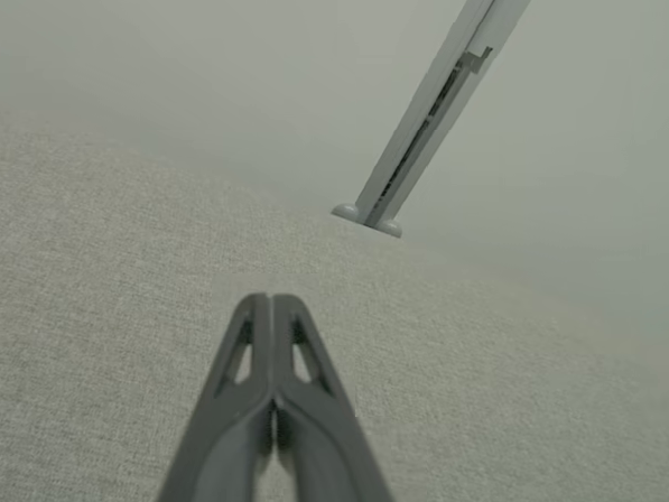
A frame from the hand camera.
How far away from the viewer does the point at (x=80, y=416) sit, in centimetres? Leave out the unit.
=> 19.2
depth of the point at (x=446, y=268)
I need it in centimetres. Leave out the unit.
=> 45.6
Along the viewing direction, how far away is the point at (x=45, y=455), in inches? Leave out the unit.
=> 6.9
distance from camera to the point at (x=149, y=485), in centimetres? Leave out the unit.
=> 18.3
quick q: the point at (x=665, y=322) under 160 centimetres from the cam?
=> yes
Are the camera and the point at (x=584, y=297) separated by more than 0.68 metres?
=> yes
